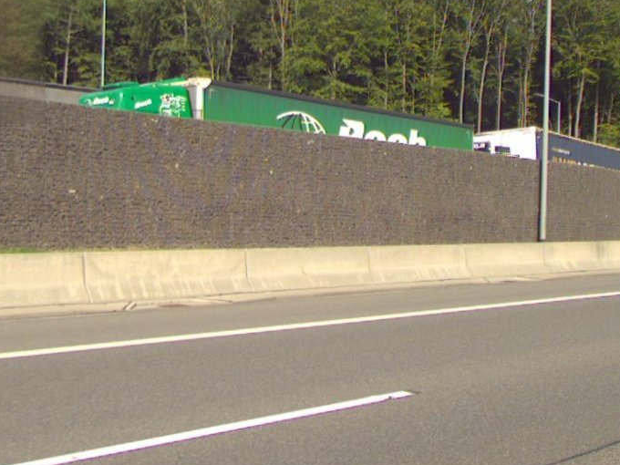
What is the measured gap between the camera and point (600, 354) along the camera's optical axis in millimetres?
10137

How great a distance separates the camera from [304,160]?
23.1m

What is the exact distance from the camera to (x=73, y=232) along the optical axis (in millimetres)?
18265

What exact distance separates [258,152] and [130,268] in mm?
7689

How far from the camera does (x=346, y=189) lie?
24.3 meters

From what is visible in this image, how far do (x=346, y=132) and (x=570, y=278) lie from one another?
6586 mm

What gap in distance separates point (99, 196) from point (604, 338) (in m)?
10.9

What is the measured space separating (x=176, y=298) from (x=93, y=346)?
529cm

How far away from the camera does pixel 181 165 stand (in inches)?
796

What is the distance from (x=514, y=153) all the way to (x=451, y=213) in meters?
3.76

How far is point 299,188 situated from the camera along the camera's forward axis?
23.0 metres

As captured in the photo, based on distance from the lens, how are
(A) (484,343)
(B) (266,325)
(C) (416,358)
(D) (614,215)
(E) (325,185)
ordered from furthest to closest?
(D) (614,215) > (E) (325,185) > (B) (266,325) > (A) (484,343) > (C) (416,358)

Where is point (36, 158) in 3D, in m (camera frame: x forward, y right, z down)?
(17.62, -5.46, -1.43)

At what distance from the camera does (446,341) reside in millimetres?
10823

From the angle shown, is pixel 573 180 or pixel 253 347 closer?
pixel 253 347

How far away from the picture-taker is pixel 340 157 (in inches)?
948

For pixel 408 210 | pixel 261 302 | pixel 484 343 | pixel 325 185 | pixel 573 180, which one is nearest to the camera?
pixel 484 343

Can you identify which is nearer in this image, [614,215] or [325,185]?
[325,185]

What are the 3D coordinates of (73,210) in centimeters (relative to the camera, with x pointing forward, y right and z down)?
(1824, -487, -44)

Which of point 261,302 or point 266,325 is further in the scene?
point 261,302

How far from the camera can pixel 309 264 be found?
58.8 feet

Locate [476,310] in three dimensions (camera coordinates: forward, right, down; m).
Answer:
(14.56, 2.58, 1.17)

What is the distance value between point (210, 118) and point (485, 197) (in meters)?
9.24
